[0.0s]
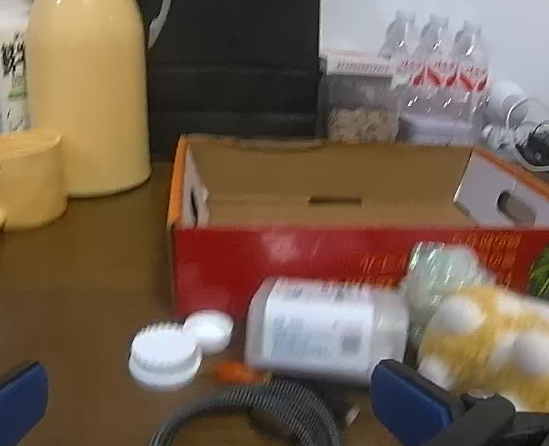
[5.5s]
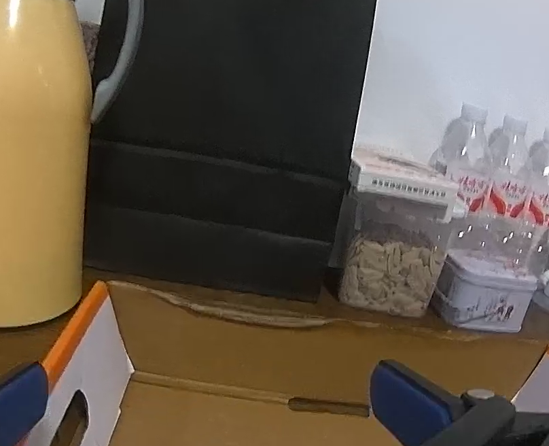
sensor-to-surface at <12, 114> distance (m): 0.306
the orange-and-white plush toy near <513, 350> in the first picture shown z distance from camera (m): 0.196
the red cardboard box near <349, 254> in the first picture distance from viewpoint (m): 0.315
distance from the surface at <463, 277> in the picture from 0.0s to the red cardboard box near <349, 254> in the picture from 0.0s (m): 0.073
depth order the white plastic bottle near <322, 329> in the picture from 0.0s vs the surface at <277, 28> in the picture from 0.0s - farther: surface at <277, 28> in the picture from 0.0s
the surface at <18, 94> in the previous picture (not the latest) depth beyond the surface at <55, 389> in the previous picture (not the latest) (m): 0.296
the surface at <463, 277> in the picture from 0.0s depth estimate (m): 0.283
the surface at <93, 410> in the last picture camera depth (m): 0.245
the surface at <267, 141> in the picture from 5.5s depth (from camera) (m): 0.467
